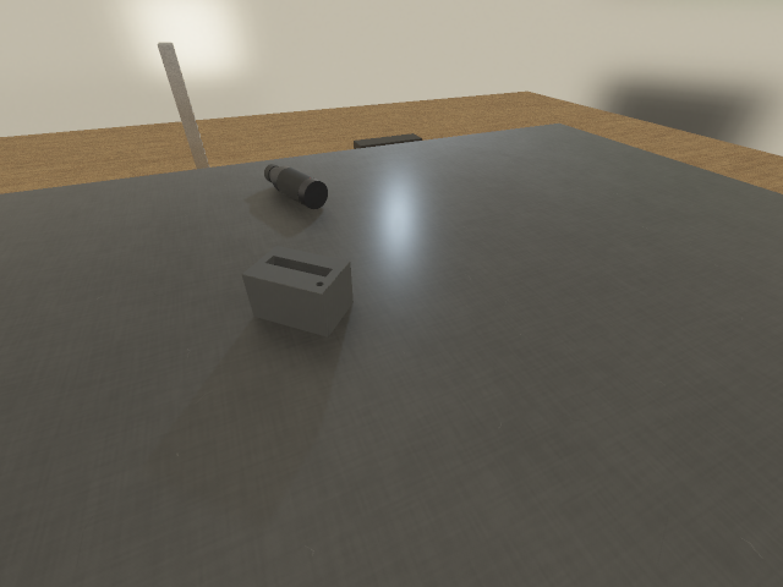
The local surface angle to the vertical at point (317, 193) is 0°.
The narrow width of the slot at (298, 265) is 0.5 in.
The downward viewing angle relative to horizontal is 38°.
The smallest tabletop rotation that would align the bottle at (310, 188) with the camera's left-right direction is 46°.
